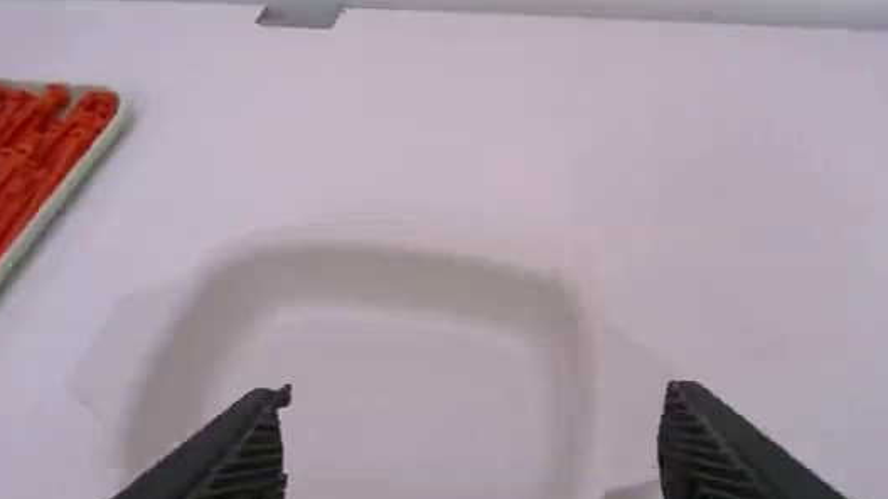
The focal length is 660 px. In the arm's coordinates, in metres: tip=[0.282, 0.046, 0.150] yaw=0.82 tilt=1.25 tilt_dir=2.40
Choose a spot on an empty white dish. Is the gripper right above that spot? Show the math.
Empty white dish: pixel (376, 391)
Where the gripper would land: below the picture
Error right in the picture ~ -0.052 m
Error up in the picture ~ 0.103 m
Picture right, in the arm's axes = (cos(yaw), sin(yaw)) = (cos(0.82), sin(0.82)) = (0.682, 0.731)
Picture up, in the arm's axes = (-sin(yaw), cos(yaw)) = (-0.731, 0.682)
Move = error right * picture right + error up * picture up = -0.052 * (0.682, 0.731) + 0.103 * (-0.731, 0.682) = (-0.111, 0.032) m
Target = tip + move = (0.282, 0.046) + (-0.111, 0.032) = (0.171, 0.078) m
Distance to move = sqrt((-0.111)**2 + 0.032**2) = 0.116 m
Lined up (within 0.02 m)? 0.116 >= 0.02, so no
